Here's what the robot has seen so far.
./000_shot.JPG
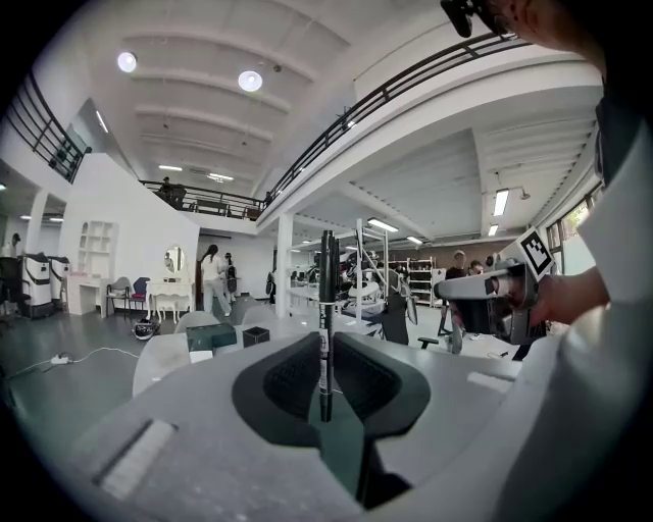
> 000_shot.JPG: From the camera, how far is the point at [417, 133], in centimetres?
115 centimeters
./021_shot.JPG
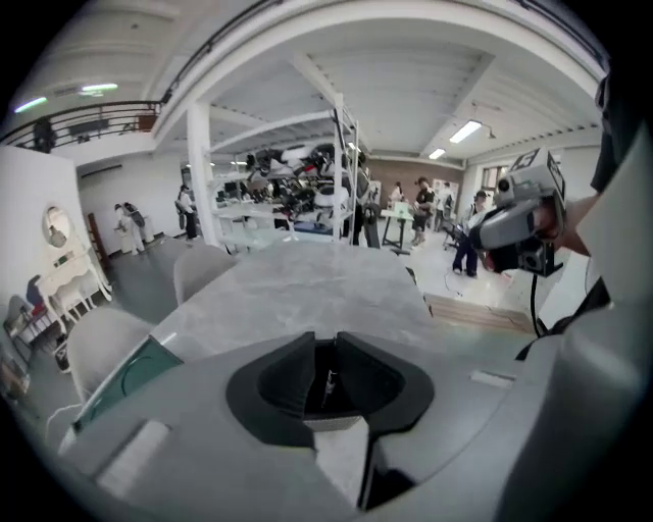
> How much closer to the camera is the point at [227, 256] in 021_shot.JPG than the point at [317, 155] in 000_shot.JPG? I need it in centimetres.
210 centimeters
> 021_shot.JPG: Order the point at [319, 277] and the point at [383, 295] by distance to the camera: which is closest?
the point at [383, 295]
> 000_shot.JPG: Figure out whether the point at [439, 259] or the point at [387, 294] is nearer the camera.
the point at [387, 294]
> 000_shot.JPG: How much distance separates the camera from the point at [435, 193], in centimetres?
269 centimeters
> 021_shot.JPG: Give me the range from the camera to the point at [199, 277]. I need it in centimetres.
59 centimeters
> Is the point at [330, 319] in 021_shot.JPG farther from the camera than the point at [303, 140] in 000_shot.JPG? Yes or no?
no
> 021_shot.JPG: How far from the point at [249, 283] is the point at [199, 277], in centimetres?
33 centimeters
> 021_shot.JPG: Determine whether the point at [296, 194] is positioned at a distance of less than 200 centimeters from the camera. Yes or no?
yes
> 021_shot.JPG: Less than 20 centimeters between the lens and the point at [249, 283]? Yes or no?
no
